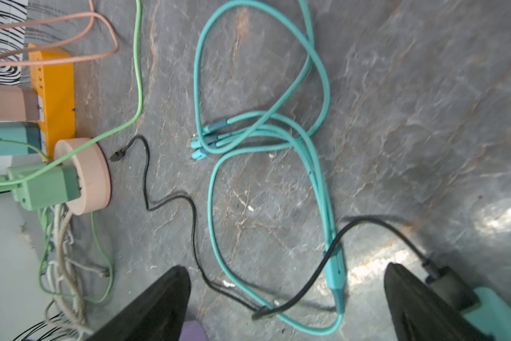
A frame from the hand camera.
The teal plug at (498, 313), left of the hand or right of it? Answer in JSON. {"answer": "right"}
